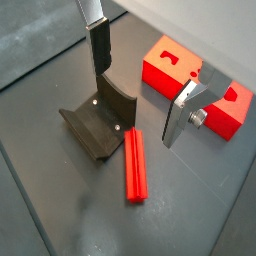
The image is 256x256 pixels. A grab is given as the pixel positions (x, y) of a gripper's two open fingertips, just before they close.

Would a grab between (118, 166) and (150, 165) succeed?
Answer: Yes

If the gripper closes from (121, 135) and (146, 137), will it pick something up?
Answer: No

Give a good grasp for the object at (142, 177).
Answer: [[119, 166], [149, 164]]

